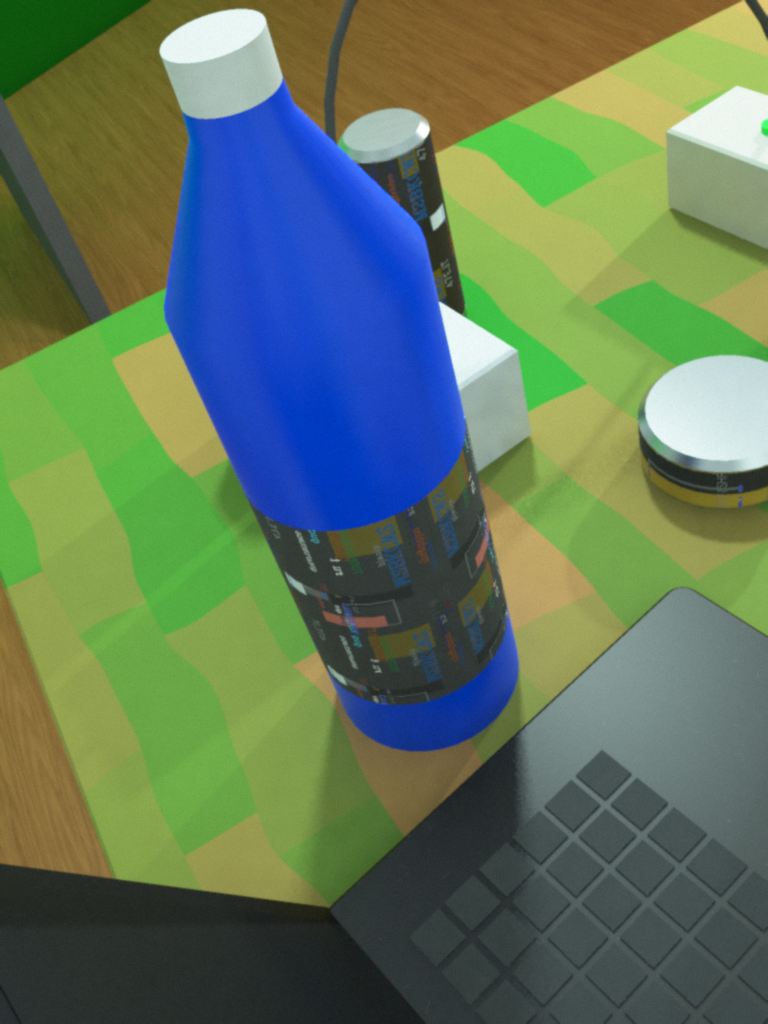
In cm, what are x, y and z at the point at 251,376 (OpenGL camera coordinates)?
(-4.0, 4.1, -32.3)

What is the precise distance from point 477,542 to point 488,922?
0.484 feet

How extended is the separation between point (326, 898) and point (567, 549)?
209 millimetres

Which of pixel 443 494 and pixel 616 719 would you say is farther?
pixel 616 719

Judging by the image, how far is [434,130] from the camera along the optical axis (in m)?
2.534

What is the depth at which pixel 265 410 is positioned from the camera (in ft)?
1.093

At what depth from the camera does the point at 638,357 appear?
0.627 m

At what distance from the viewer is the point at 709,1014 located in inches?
14.73

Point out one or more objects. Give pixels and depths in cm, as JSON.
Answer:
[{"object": "bottle", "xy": [334, 396], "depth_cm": 32.8}]

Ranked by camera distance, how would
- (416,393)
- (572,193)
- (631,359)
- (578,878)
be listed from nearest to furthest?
(416,393) → (578,878) → (631,359) → (572,193)

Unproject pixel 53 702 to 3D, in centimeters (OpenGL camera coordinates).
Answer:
(-17.1, -9.8, -55.0)

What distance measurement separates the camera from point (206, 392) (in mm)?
345

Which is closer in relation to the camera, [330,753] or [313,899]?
[313,899]

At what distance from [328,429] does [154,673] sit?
0.847 feet

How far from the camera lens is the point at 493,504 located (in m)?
0.575

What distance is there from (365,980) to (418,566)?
153mm

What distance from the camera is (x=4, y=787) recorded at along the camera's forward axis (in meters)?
1.537

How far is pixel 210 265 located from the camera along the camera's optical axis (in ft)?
1.026
